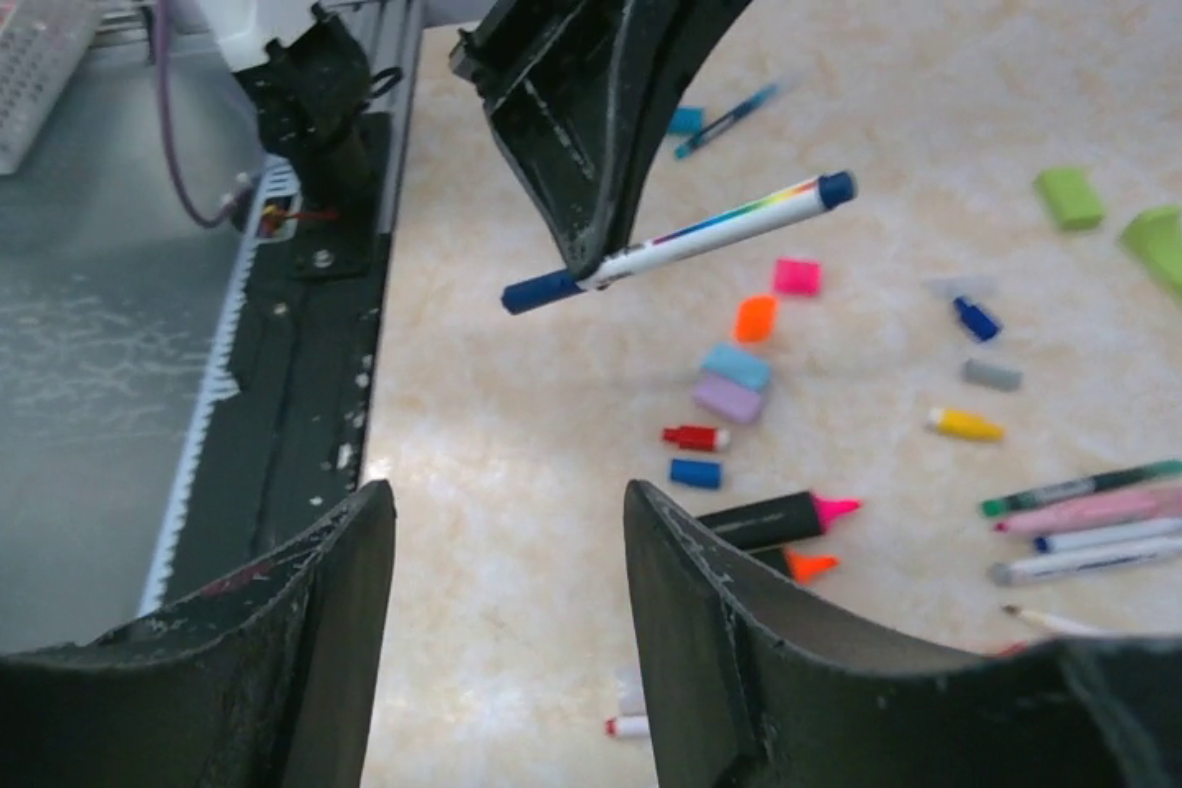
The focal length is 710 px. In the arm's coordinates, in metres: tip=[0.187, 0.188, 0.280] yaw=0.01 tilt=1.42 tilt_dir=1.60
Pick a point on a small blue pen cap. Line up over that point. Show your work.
Small blue pen cap: pixel (690, 471)
Spot straight below the gripper: (578, 703)
Offset right in the picture ≈ 0.073 m
Offset up in the picture ≈ 0.126 m
Picture right, in the arm's axes = (cos(yaw), sin(yaw)) = (cos(0.01), sin(0.01)) = (1.000, 0.010)
Picture up, in the arm's axes = (-sin(yaw), cos(yaw)) = (-0.010, 1.000)
Move = offset right × picture right + offset up × picture up = 0.073 × (1.000, 0.010) + 0.126 × (-0.010, 1.000) = (0.072, 0.127) m
Goal = tip + move = (0.187, 0.188) + (0.072, 0.127) = (0.259, 0.315) m
Distance to move = √(0.072² + 0.127²) = 0.146 m
Lined up to begin with (within 0.02 m)? 0.146 ≥ 0.02, so no
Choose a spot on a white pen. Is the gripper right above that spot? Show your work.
White pen: pixel (1164, 526)
Spot straight below the gripper: (578, 703)
Offset right in the picture ≈ 0.324 m
Offset up in the picture ≈ 0.081 m
Picture right, in the arm's axes = (cos(yaw), sin(yaw)) = (cos(0.01), sin(0.01)) = (1.000, 0.010)
Picture up, in the arm's axes = (-sin(yaw), cos(yaw)) = (-0.010, 1.000)
Move = offset right × picture right + offset up × picture up = 0.324 × (1.000, 0.010) + 0.081 × (-0.010, 1.000) = (0.323, 0.084) m
Goal = tip + move = (0.187, 0.188) + (0.323, 0.084) = (0.510, 0.272) m
Distance to move = √(0.323² + 0.084²) = 0.334 m
Lined up (within 0.02 m)? 0.334 ≥ 0.02, so no
